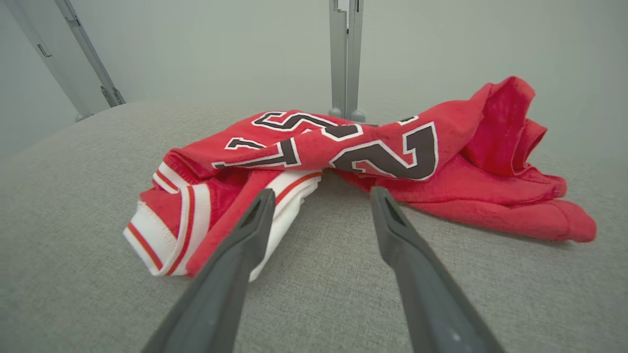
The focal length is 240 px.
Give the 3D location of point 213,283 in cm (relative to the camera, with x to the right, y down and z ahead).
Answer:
(-2.7, 2.9, 6.5)

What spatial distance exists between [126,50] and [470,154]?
1132 mm

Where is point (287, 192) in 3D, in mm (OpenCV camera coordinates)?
(-18, 11, 166)

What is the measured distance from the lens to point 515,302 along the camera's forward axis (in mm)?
148

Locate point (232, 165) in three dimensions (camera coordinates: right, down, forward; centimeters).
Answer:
(-5.6, -0.7, 16.9)

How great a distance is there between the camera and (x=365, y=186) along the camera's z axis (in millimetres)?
221

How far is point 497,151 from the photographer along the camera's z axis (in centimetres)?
20.4

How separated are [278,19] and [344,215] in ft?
1.882

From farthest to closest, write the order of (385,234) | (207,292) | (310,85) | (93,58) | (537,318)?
(93,58) > (310,85) > (537,318) > (385,234) > (207,292)

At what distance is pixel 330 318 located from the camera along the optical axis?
0.491ft

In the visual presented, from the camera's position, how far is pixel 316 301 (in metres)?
0.157

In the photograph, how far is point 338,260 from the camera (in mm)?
177

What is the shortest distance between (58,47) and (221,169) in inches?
39.95

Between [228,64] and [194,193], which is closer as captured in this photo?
[194,193]

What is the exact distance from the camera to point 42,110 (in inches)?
26.75

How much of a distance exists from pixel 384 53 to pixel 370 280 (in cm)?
52.5

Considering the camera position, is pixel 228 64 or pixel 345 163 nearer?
pixel 345 163

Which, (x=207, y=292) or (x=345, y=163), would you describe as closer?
(x=207, y=292)

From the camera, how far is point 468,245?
0.180m

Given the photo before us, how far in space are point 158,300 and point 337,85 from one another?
59.2 cm

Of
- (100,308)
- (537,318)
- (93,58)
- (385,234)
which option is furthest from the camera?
(93,58)

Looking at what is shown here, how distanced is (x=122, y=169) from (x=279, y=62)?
0.497 m

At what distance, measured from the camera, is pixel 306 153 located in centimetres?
16.3
